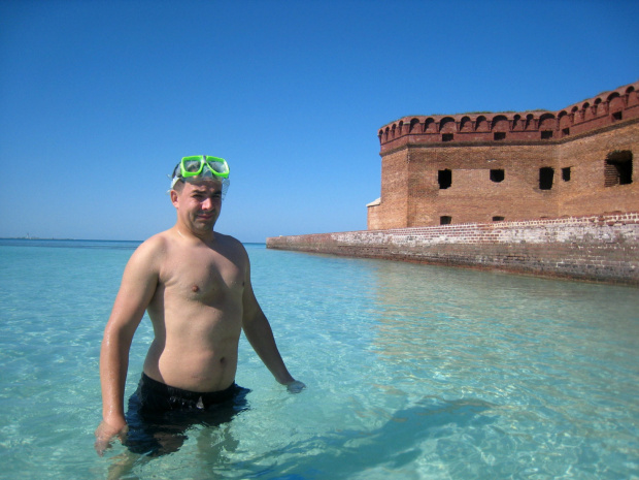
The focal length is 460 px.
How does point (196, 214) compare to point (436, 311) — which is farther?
point (436, 311)

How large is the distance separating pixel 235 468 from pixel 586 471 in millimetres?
1695

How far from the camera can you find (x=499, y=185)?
24.1m

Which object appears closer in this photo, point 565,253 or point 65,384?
point 65,384

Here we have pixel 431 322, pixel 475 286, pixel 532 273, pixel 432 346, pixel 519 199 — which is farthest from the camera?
pixel 519 199

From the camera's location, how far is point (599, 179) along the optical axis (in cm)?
2078

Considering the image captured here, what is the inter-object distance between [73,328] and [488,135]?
2331cm

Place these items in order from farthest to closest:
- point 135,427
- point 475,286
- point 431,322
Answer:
point 475,286, point 431,322, point 135,427

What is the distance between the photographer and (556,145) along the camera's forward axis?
23984mm

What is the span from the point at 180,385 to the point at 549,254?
12.5 meters

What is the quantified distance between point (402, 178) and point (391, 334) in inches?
814

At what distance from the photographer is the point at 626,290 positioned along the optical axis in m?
9.67

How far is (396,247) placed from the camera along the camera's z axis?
2039 centimetres

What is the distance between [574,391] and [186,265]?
2949mm

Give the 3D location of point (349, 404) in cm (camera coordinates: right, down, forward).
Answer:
(21, 111, 313)

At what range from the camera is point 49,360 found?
4184 mm

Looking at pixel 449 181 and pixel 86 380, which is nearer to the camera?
pixel 86 380

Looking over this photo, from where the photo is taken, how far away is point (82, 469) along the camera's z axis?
218 centimetres

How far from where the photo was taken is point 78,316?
21.4ft

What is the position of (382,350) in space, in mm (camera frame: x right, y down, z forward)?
(629, 1095, 4594)

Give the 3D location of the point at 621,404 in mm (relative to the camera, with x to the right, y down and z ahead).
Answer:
(2017, 1093, 3086)

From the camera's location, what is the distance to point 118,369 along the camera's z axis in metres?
1.87

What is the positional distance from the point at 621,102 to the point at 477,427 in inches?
861
